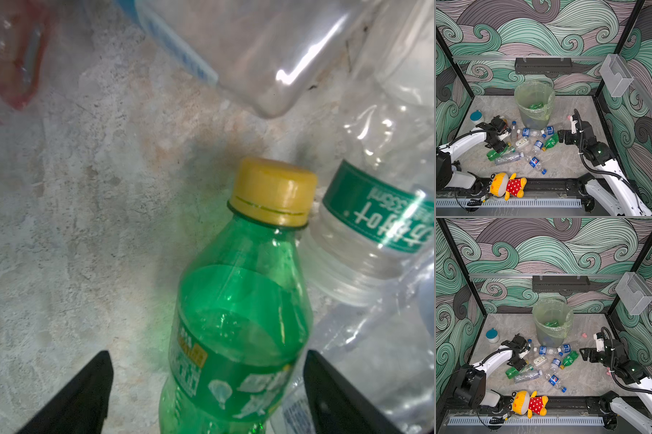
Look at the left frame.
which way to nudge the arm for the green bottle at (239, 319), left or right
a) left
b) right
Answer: b
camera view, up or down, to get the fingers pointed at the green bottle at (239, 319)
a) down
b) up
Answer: b
